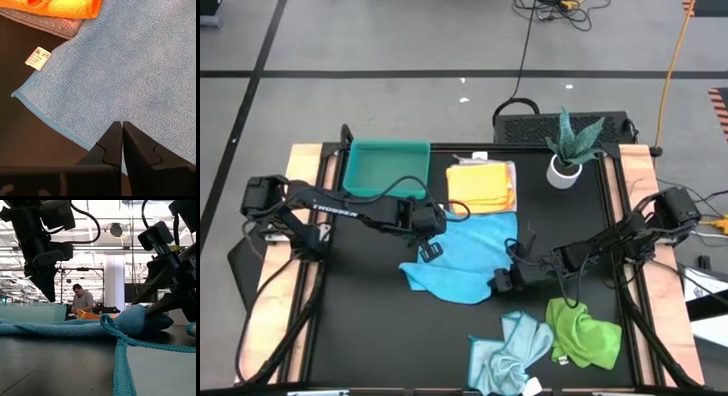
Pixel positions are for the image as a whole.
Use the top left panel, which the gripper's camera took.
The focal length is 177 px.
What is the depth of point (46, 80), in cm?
17.4
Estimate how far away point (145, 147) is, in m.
0.07
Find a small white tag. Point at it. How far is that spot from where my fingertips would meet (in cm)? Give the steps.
Where the fingertips would meet: at (122, 130), depth ≈ 11.0 cm
Small white tag: at (38, 57), depth ≈ 17.8 cm
Ahead = object depth − fingertip depth = 17.8 − 11.0 = 6.8 cm
Right of the fingertips ≈ -7.9 cm
Down from the fingertips ≈ -6.1 cm
Total distance = √(ahead² + right² + down²) = √(6.8² + (-7.9)² + (-6.1)²) = 12.1 cm
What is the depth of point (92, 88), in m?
0.17
